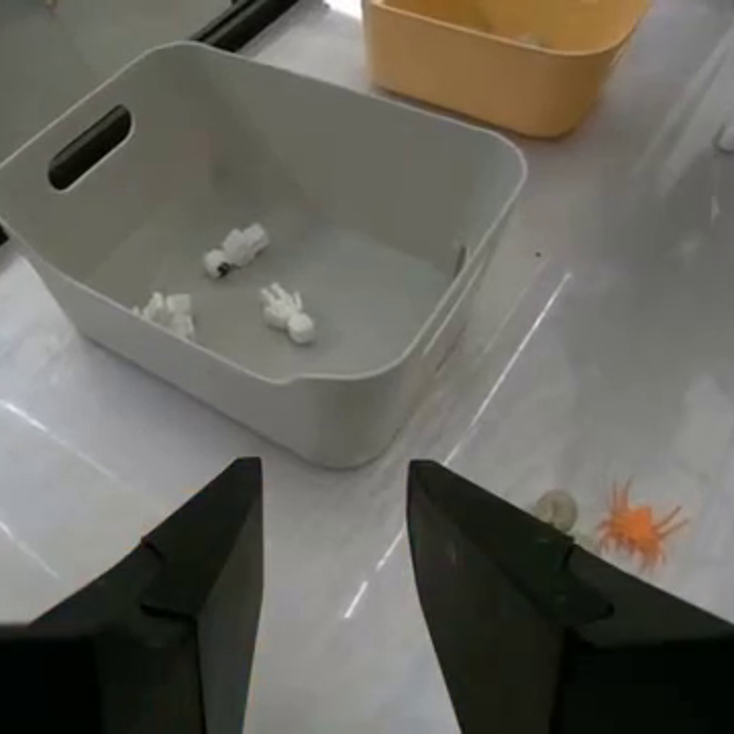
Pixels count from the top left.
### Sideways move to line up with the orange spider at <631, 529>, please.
About 0.125m right.

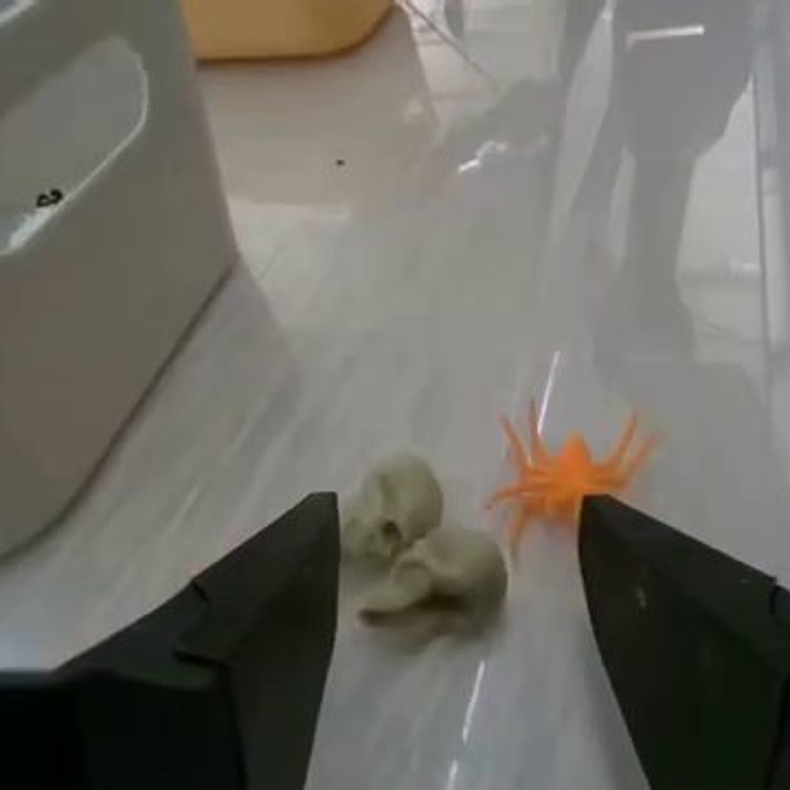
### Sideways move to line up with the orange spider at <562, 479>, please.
About 0.020m right.

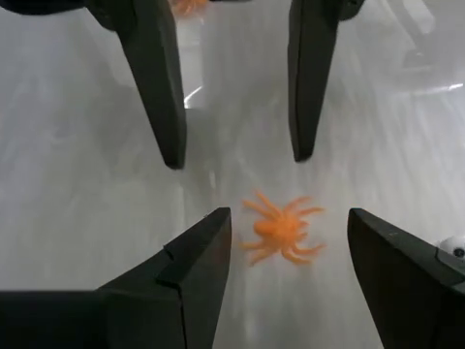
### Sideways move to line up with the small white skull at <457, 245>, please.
About 0.055m right.

